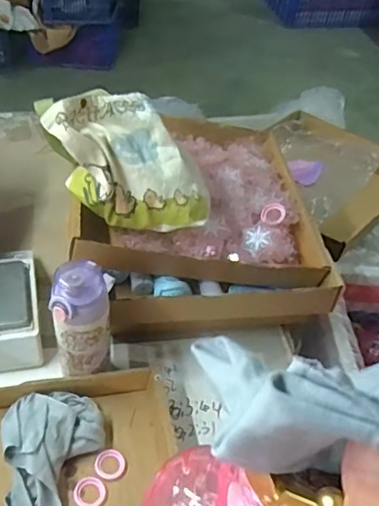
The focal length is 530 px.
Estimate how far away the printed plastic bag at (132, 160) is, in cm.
73.9
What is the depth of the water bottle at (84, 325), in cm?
67.5
